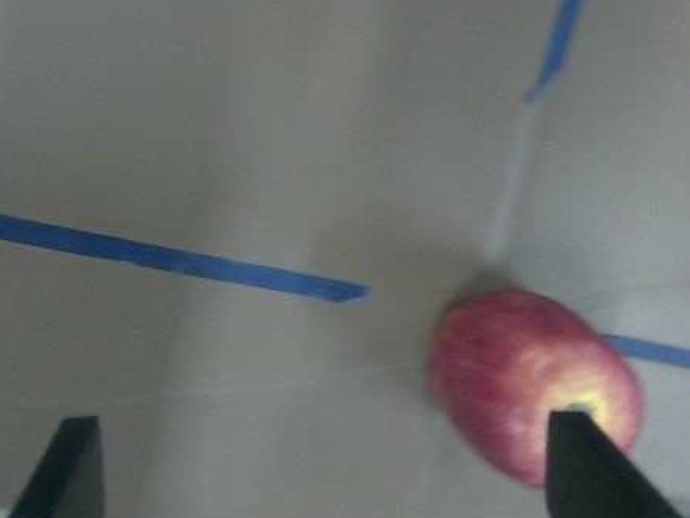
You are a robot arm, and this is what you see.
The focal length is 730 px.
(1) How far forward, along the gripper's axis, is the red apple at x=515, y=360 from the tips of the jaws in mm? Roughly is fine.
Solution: 116
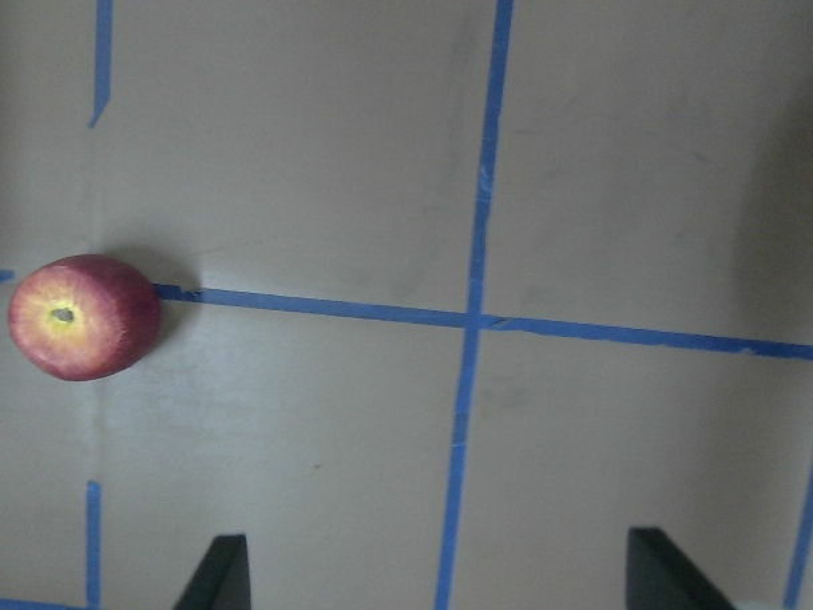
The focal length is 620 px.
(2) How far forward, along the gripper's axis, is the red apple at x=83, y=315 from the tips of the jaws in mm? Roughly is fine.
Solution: 193
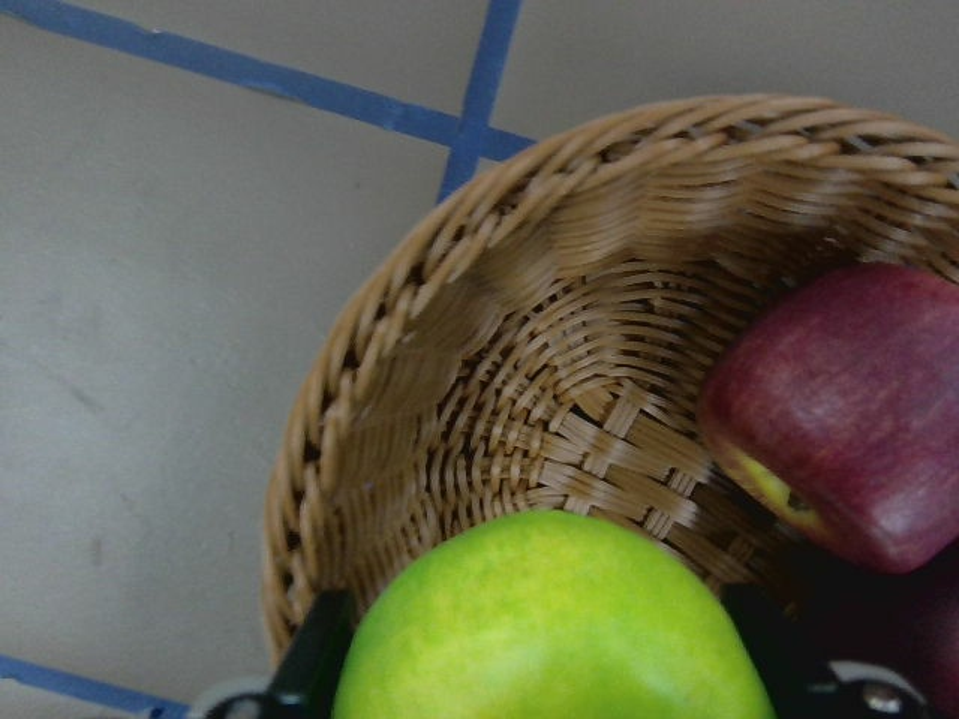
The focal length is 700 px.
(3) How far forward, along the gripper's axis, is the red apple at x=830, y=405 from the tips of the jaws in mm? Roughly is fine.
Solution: 16
